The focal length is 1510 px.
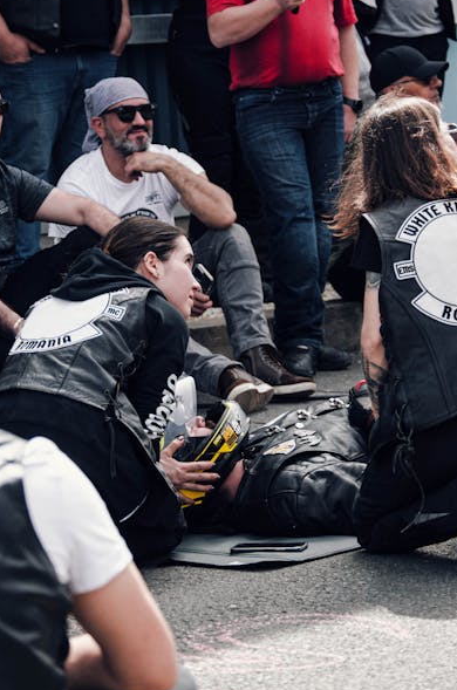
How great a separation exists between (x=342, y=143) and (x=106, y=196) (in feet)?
3.77

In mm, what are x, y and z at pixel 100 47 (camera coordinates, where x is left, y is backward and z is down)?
(617, -7284, -1431)

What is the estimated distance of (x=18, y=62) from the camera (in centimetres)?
698

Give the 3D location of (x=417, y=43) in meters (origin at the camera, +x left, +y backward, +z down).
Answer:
(-1.03, -8.22, -1.64)

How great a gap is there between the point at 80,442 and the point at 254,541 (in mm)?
791

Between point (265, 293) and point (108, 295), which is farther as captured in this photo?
point (265, 293)

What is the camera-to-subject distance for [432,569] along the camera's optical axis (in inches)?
178

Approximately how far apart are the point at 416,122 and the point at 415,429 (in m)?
0.98

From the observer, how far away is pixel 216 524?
17.1ft

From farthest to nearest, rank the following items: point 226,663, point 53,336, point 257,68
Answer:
point 257,68 > point 53,336 > point 226,663

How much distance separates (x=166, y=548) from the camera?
478 centimetres

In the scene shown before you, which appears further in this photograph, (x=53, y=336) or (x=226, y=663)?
(x=53, y=336)

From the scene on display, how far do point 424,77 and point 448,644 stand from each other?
4160 millimetres

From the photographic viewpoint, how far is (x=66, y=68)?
7.17m

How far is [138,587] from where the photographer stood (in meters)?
2.48

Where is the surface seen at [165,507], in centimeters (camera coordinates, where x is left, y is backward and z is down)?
(19, -460, 50)

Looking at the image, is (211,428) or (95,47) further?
(95,47)

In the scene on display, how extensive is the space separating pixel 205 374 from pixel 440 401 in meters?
2.21

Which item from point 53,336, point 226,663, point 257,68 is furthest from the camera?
point 257,68

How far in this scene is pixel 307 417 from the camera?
5.44m

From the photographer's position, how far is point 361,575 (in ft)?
14.8

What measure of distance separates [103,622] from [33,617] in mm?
182

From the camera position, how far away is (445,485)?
4.48 metres
